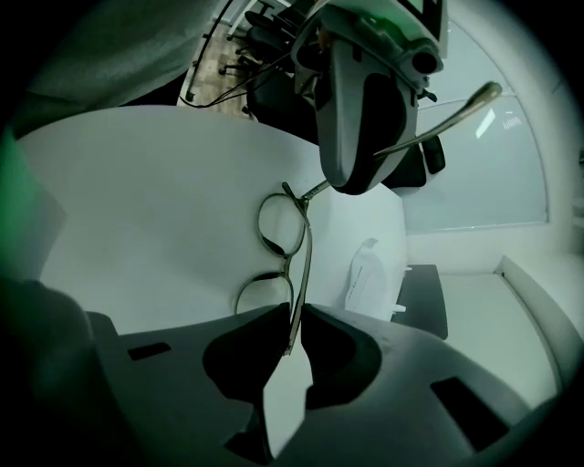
**Question:** How long would a straight line from pixel (406, 285) to pixel (328, 272) be? (in cm)
**Answer:** Just about 92.6 cm.

**Question:** How long would a straight line from pixel (337, 233) to pixel (242, 287) be? (in cm)
**Answer:** Just about 14.7 cm.

**Question:** How long would a straight line from pixel (277, 243) to pixel (192, 252) be? (in cm)
**Answer:** Just about 7.1 cm.

**Question:** how much behind pixel (242, 287) is pixel (328, 272)
(in cm)
**Answer:** Close to 7.3 cm.

**Question:** What distance is pixel (277, 243) from the camera at? (in cm)
**Answer:** Roughly 12.8 cm from the viewpoint.

**Question:** What is the distance between the camera and pixel (192, 252)? (in cm)
**Answer:** Estimated at 8.2 cm.

**Question:** Which of the two, pixel (407, 137) or pixel (337, 233), is further from the camera?
**Answer:** Probably pixel (337, 233).

**Question:** Pixel (406, 285) — depth? (in cm)
**Answer:** 72.3 cm.

